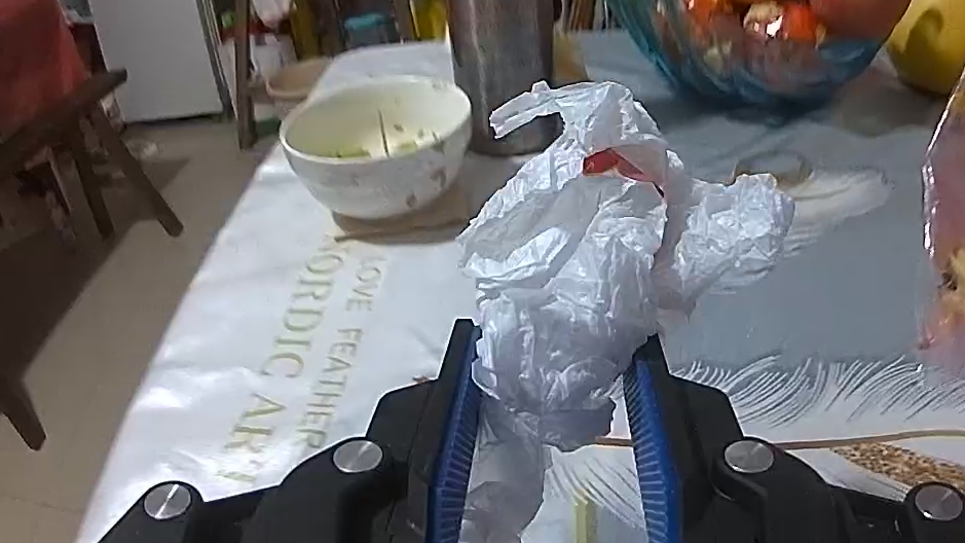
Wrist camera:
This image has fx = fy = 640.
[request] If the camera pans right, does the blue fruit bowl located at (721, 64) leave the frame later or earlier than whatever is at the centre right now?
(a) earlier (b) later
[reply] (b) later
[request] Would the test x < width / 2 evaluate to true for the blue fruit bowl located at (721, 64)?
(a) yes (b) no
[reply] (b) no
[request] Hit the white bowl located at (334, 138) from its left side, as seen in the image: would it move toward the picture's middle?
(a) no (b) yes
[reply] (b) yes
[request] Once the photo is flipped top to bottom, which side of the frame holds the white bowl located at (334, 138), right or left?
(a) left (b) right
[reply] (a) left
